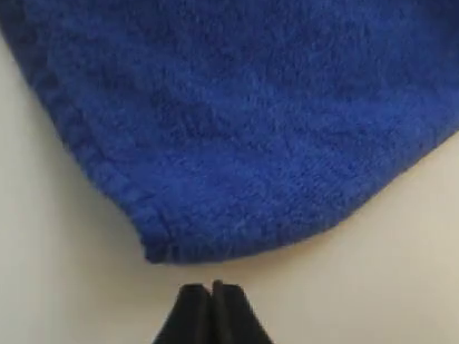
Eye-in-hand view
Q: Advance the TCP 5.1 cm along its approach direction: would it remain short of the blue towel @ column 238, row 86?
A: No
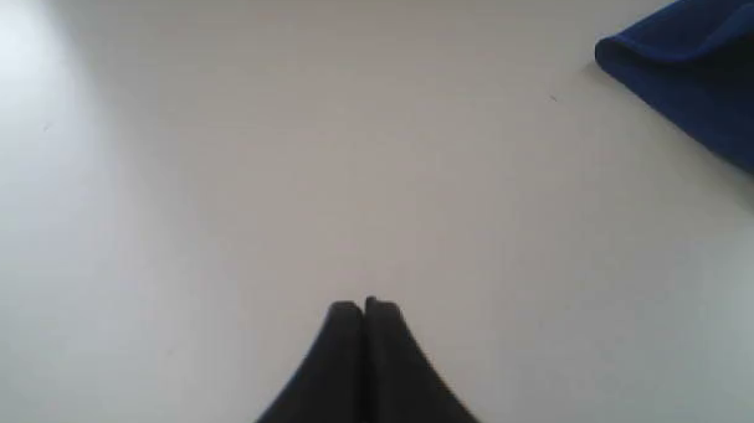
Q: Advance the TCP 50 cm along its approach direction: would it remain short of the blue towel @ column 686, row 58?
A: No
